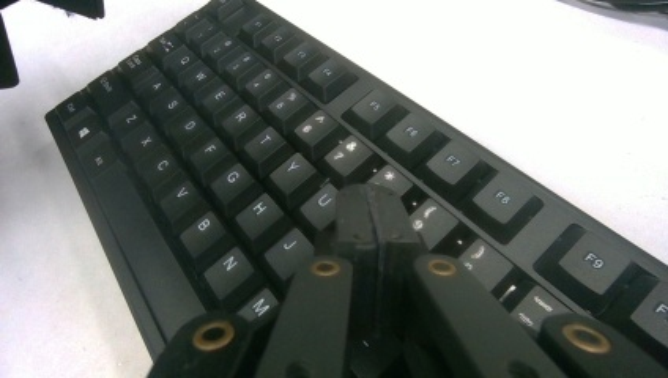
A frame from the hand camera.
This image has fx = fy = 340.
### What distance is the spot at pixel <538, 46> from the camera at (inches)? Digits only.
6.4

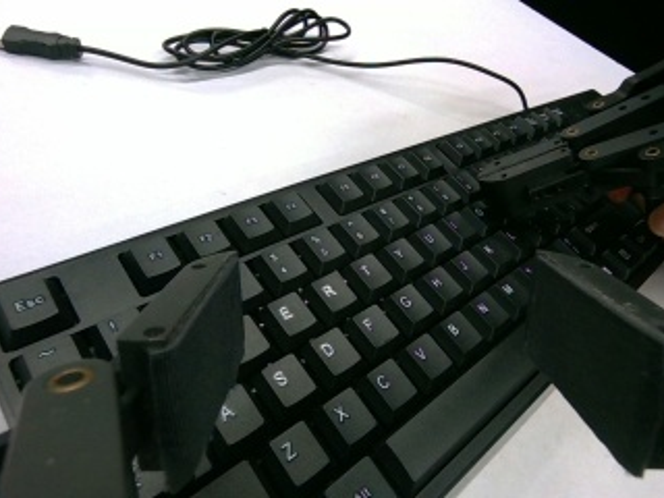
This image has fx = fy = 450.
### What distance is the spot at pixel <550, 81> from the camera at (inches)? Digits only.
15.7

